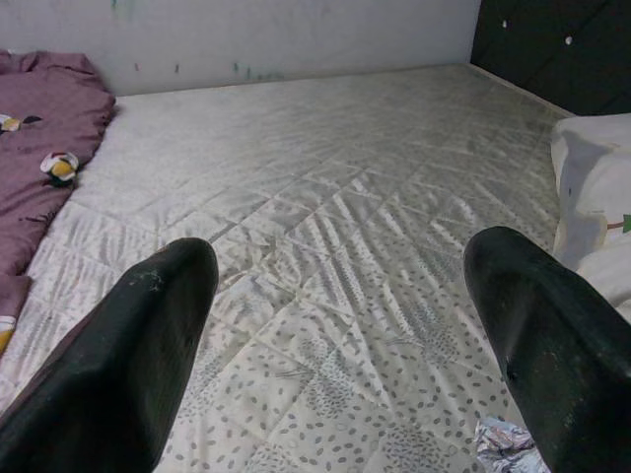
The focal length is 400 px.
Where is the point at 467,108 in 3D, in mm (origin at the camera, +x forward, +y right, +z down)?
(1099, 415, -354)

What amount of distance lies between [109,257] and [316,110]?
2.247 ft

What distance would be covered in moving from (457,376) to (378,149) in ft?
1.915

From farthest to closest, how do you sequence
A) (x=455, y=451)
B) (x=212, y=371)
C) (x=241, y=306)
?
1. (x=241, y=306)
2. (x=212, y=371)
3. (x=455, y=451)

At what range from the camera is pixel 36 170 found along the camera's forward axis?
81.1cm

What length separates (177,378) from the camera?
80 millimetres

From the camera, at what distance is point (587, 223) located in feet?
1.781

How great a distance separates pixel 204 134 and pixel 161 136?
0.108 m

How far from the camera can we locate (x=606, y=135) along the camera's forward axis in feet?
2.190

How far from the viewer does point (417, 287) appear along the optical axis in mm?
575

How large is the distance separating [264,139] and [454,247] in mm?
540

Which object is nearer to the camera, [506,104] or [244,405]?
[244,405]

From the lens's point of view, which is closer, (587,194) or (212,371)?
(212,371)

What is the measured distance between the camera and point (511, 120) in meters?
1.027

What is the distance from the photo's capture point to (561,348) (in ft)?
0.212

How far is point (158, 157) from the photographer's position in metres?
0.917

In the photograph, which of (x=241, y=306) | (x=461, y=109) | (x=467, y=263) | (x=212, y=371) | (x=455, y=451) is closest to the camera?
(x=467, y=263)

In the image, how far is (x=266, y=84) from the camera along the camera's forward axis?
129.7 centimetres

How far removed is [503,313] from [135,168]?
0.924 meters

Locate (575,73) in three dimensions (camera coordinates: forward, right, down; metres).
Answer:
(1.019, 0.662, -0.420)

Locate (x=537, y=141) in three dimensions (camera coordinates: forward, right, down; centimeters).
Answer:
(93.4, 51.8, -22.5)

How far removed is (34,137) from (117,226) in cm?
42.7

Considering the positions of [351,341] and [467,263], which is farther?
[351,341]
